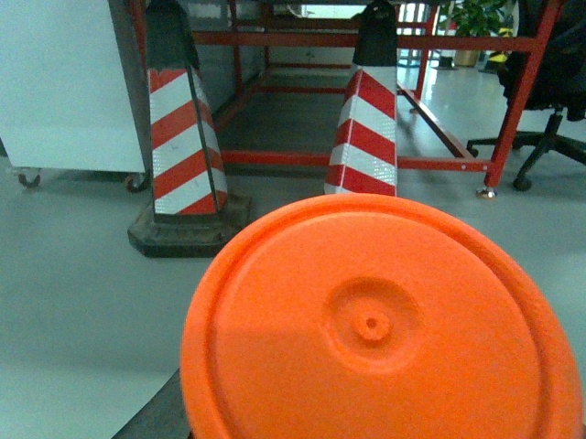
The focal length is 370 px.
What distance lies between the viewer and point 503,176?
5.399ft

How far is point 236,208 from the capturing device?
4.003 feet

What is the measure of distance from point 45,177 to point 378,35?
1.49 m

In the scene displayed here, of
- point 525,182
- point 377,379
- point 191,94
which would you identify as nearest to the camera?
point 377,379

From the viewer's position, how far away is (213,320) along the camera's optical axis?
7.9cm

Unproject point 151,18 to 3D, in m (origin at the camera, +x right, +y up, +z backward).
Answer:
(-0.356, 0.501, -0.875)

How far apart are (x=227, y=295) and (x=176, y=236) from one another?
1055mm

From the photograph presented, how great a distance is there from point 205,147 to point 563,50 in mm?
1334

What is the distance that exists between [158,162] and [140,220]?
218mm

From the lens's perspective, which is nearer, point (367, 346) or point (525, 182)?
point (367, 346)

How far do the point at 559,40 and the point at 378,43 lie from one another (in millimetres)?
855

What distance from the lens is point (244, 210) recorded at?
121.6cm

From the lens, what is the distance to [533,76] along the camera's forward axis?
3.984ft

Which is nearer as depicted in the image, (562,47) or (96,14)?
(96,14)

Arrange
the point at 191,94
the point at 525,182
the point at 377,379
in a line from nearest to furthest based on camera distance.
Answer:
1. the point at 377,379
2. the point at 191,94
3. the point at 525,182

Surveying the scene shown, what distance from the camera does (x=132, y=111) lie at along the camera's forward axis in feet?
4.10

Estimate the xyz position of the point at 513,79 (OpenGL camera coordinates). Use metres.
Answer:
(0.859, 0.606, -1.485)

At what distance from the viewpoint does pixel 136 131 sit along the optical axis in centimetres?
128.4

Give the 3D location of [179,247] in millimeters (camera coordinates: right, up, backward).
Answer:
(-346, -55, -1056)

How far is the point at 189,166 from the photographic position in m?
1.04

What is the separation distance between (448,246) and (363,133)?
3.275 feet

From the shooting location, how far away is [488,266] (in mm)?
75

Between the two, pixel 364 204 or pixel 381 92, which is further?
pixel 381 92
